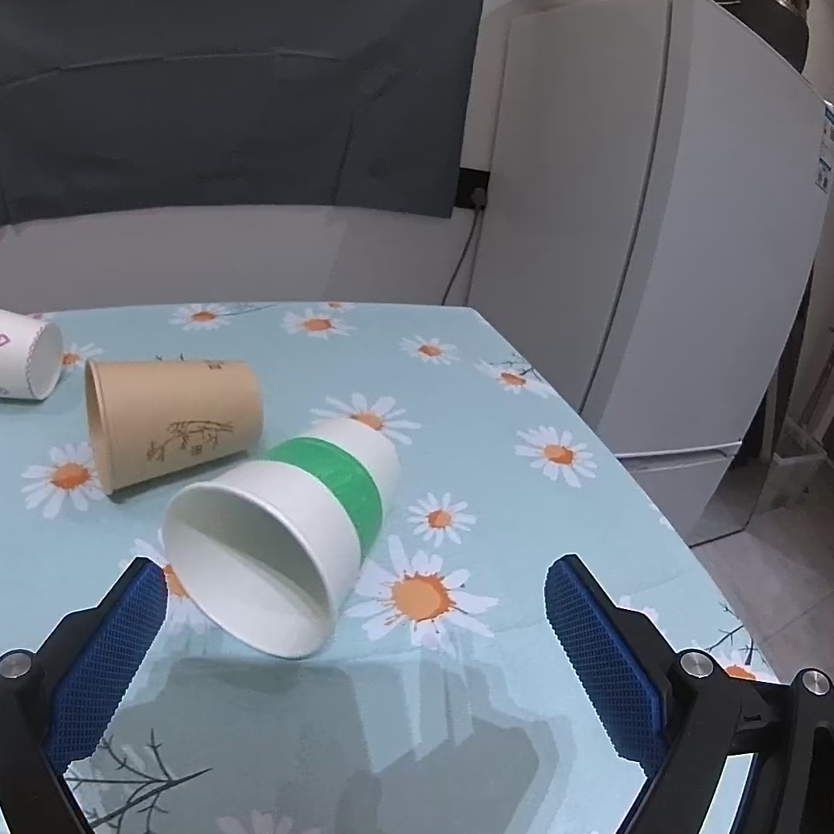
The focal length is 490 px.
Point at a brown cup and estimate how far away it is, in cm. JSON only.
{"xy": [176, 423], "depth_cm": 22.7}
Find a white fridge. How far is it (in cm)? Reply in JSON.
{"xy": [656, 246], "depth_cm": 50.9}
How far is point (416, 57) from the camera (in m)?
0.747
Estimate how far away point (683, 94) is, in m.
0.394
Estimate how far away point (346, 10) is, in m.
0.672
